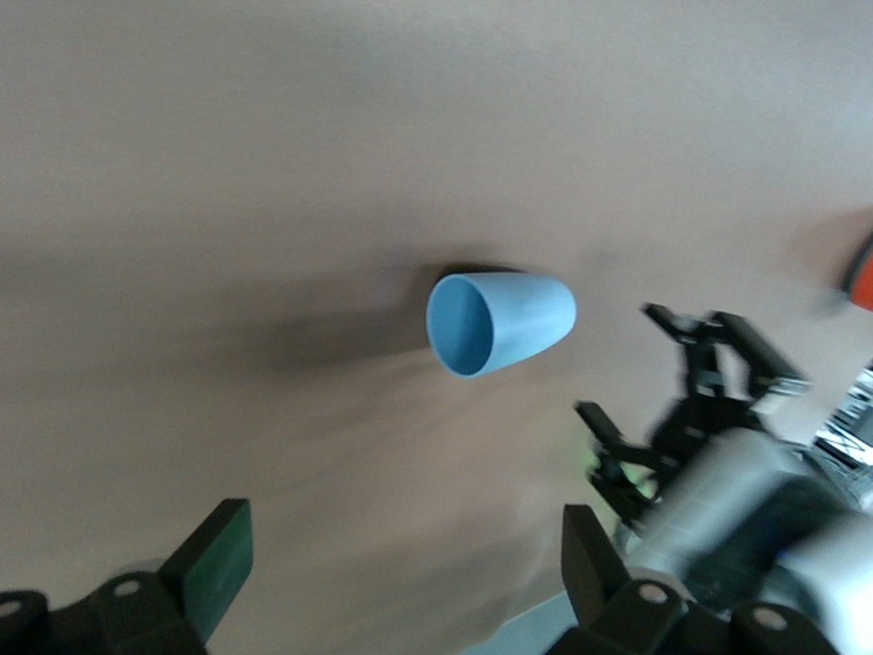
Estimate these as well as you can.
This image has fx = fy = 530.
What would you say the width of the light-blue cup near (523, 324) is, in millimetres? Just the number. 69
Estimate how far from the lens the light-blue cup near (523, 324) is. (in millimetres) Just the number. 386
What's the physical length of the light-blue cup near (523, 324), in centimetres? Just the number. 12.1
